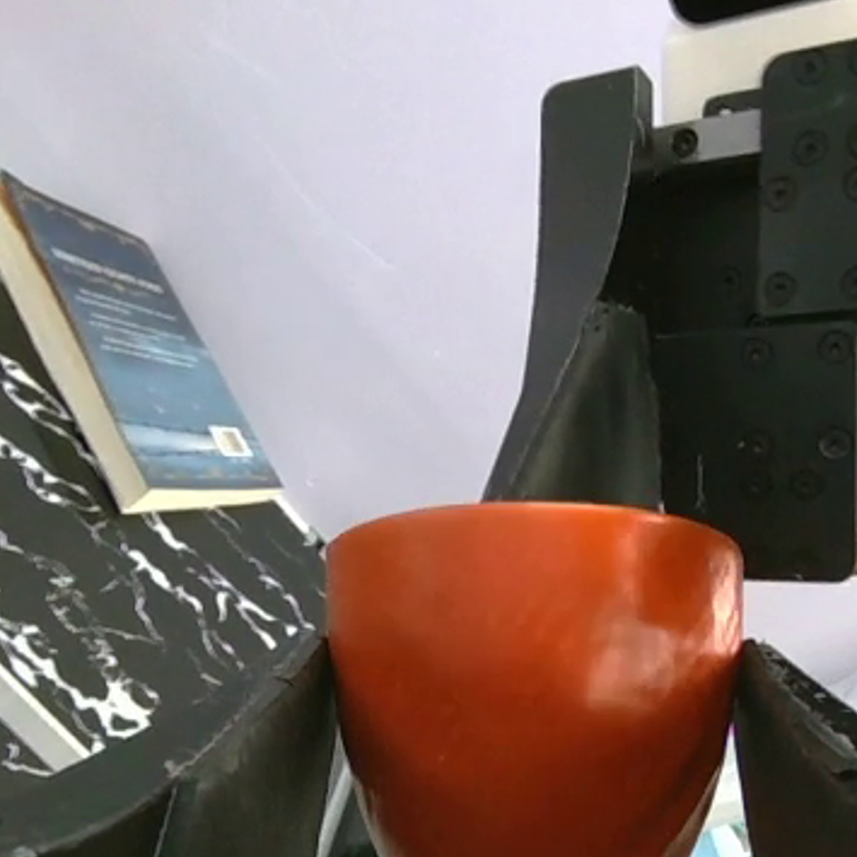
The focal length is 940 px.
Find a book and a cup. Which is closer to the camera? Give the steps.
Book: pixel (141, 382), depth ~ 57.1 cm
Cup: pixel (537, 653), depth ~ 11.8 cm
Comparison: 11.8 < 57.1
Closer: cup
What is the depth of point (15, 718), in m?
0.292
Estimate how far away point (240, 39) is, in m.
0.616
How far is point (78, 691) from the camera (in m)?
0.448
